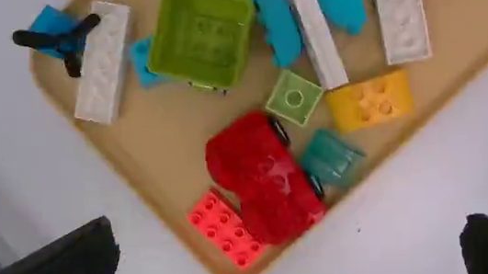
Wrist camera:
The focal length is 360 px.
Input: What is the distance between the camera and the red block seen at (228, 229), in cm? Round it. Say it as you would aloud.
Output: Twenty-eight centimetres
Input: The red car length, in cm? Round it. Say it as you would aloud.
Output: Ten centimetres
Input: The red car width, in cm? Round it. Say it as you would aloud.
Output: Five centimetres
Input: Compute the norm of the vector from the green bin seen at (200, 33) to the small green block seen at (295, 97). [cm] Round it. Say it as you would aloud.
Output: Nine centimetres
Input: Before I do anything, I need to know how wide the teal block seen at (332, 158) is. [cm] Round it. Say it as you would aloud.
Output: Four centimetres
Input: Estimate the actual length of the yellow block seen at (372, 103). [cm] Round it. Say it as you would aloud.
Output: Six centimetres
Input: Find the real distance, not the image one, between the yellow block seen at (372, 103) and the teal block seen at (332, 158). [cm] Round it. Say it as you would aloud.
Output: Five centimetres
